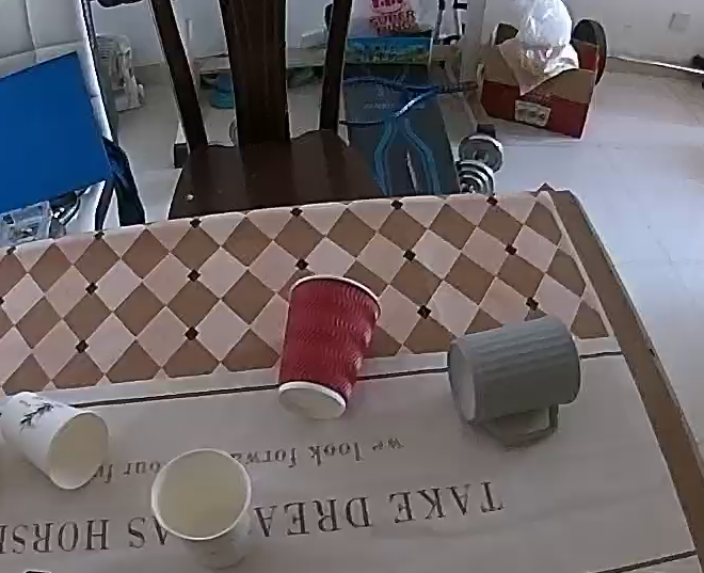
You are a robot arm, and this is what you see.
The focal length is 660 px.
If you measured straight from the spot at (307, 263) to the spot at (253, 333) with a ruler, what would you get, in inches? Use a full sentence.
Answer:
From the spot at (307, 263) to the spot at (253, 333) it is 4.5 inches.
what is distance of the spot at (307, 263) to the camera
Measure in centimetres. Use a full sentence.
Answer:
In camera coordinates, the spot at (307, 263) has a depth of 73.5 centimetres.
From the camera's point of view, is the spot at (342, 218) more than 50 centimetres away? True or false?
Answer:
true
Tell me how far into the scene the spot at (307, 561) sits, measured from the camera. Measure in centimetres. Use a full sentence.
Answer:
The camera sees the spot at (307, 561) at a depth of 50.1 centimetres.
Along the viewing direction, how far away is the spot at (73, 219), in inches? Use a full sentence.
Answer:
The depth of the spot at (73, 219) is 49.4 inches.
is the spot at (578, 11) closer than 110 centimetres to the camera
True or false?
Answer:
false
